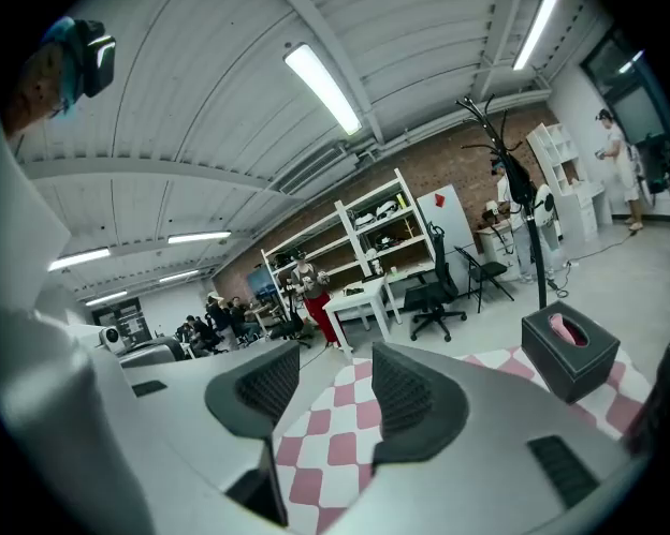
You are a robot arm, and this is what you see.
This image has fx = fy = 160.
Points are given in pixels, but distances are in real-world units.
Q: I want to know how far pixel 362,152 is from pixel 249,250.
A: ~12.0 ft.
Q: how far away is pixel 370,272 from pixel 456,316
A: ~3.9 ft.
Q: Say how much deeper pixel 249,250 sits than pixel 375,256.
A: ~6.5 ft.
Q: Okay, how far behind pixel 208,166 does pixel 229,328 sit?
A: ~5.2 ft.
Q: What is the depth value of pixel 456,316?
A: ~4.9 ft.
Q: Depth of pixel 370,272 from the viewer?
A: ~7.3 ft.
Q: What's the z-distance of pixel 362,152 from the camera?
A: ~6.7 ft.
